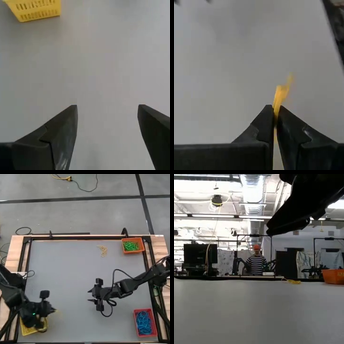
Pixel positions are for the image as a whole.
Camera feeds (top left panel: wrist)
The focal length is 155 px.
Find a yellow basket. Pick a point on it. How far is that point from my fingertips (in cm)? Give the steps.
Where the fingertips would meet: at (109, 112), depth: about 10.9 cm
Yellow basket: at (33, 9), depth: about 30.4 cm
Forward = object depth - fingertip depth = 30.4 - 10.9 = 19.5 cm
Right of the fingertips: about -13.1 cm
Down from the fingertips: about -17.0 cm
Total distance = sqrt(forward^2 + right^2 + down^2) = sqrt(19.5^2 + (-13.1)^2 + (-17.0)^2) = 29.0 cm
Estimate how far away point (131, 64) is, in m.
0.26
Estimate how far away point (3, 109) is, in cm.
21.9
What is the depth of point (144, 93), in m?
0.23
